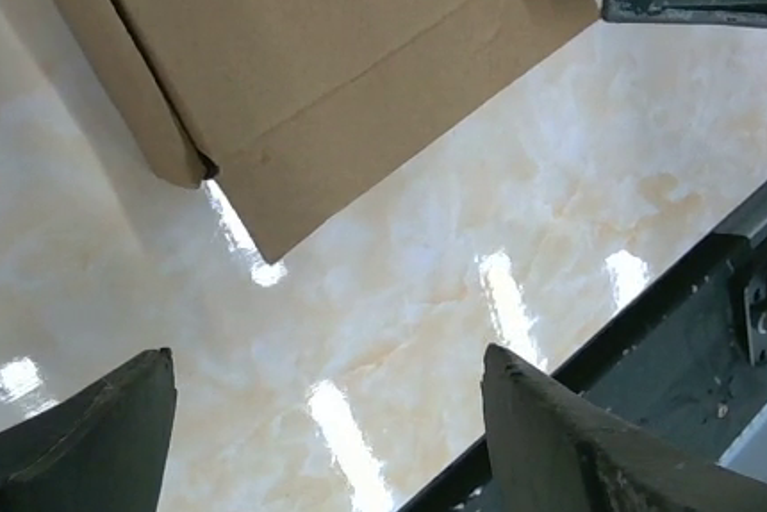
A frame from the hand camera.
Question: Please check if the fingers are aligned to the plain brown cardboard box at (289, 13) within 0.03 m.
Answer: no

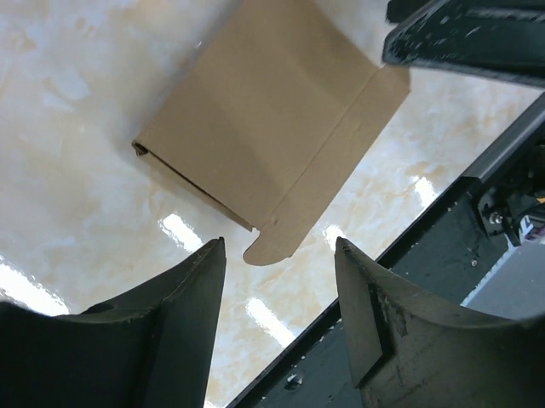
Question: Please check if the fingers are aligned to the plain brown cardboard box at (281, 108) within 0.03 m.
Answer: yes

